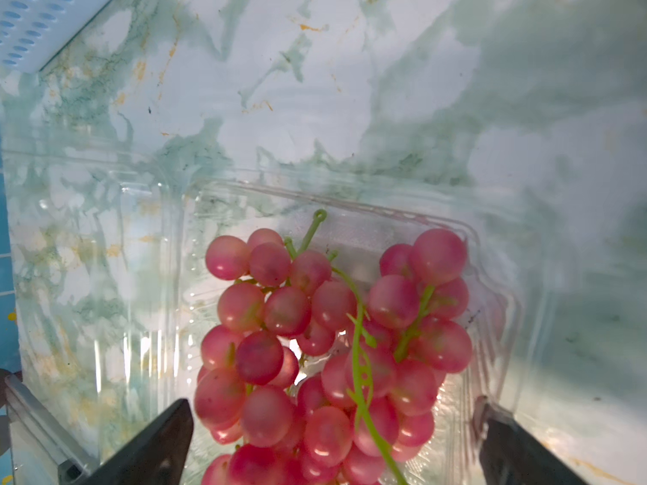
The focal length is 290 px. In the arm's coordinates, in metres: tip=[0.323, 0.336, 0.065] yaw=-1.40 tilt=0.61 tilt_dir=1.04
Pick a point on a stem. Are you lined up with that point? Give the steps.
Stem: at (424, 309)
Going straight down, the gripper lands at: (334, 403)
Offset right in the image ≈ 0.026 m
Offset up in the image ≈ 0.031 m
Image right, in the arm's axes = (cos(yaw), sin(yaw)) = (cos(-1.40), sin(-1.40)) = (0.170, -0.985)
Image up, in the arm's axes = (-sin(yaw), cos(yaw)) = (0.985, 0.170)
Move = offset right · image right + offset up · image up = 0.026 · (0.170, -0.985) + 0.031 · (0.985, 0.170) = (0.035, -0.020) m
Goal = tip + move = (0.323, 0.336) + (0.035, -0.020) = (0.358, 0.316) m
Distance to move = √(0.035² + (-0.020)²) = 0.040 m
Lined up (within 0.02 m)? 0.040 ≥ 0.02, so no
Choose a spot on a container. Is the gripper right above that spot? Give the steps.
Container: at (381, 212)
Going straight down, the gripper lands at: (334, 403)
Offset right in the image ≈ 0.001 m
Offset up in the image ≈ 0.065 m
Image right, in the arm's axes = (cos(yaw), sin(yaw)) = (cos(-1.40), sin(-1.40)) = (0.170, -0.985)
Image up, in the arm's axes = (-sin(yaw), cos(yaw)) = (0.985, 0.170)
Move = offset right · image right + offset up · image up = 0.001 · (0.170, -0.985) + 0.065 · (0.985, 0.170) = (0.064, 0.010) m
Goal = tip + move = (0.323, 0.336) + (0.064, 0.010) = (0.387, 0.346) m
Distance to move = √(0.064² + 0.010²) = 0.065 m
Lined up (within 0.02 m)? 0.065 ≥ 0.02, so no
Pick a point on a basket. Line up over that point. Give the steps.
Basket: at (10, 33)
Going straight down, the gripper lands at: (334, 403)
Offset right in the image ≈ -0.297 m
Offset up in the image ≈ 0.199 m
Image right, in the arm's axes = (cos(yaw), sin(yaw)) = (cos(-1.40), sin(-1.40)) = (0.170, -0.985)
Image up, in the arm's axes = (-sin(yaw), cos(yaw)) = (0.985, 0.170)
Move = offset right · image right + offset up · image up = -0.297 · (0.170, -0.985) + 0.199 · (0.985, 0.170) = (0.146, 0.326) m
Goal = tip + move = (0.323, 0.336) + (0.146, 0.326) = (0.469, 0.662) m
Distance to move = √(0.146² + 0.326²) = 0.357 m
Lined up before moving (within 0.02 m)? 0.357 ≥ 0.02, so no
